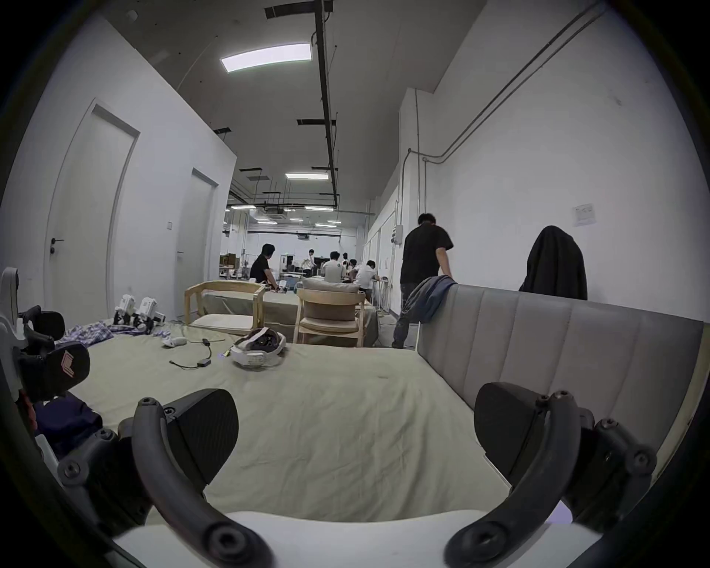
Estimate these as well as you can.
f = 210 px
Input: The surface at (341, 293) — depth in m? Tell me briefly.
Output: About 1.48 m.
Input: How far away from the viewer does the surface at (410, 369) sit in m? Tell me briefly.
Output: Estimated at 0.82 m.
Input: Find which of the surface at (485, 230) and the surface at (506, 222) lies farther from the camera. Answer in a sentence.
Output: The surface at (485, 230) is deeper.
Input: Which of these is closer to the viewer: the surface at (469, 223) or the surface at (316, 227)? Tell me briefly.
Output: The surface at (469, 223), by the look of it.
Input: depth from camera for the surface at (340, 220)
In m, please. Tell me briefly.
Output: Looks like 7.04 m.
